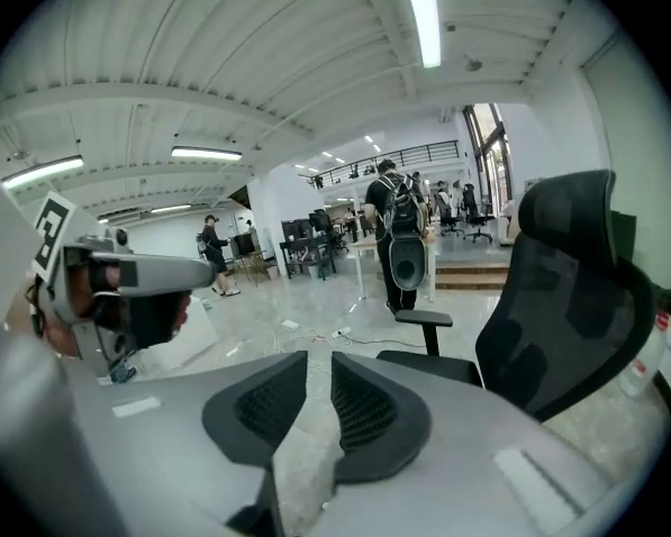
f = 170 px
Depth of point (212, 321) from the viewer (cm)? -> 232.0
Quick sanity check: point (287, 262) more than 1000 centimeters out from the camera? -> no
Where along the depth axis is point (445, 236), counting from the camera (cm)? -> 415.0
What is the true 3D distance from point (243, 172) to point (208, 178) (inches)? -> 41.9
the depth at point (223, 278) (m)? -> 3.515
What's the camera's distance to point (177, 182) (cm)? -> 303.5
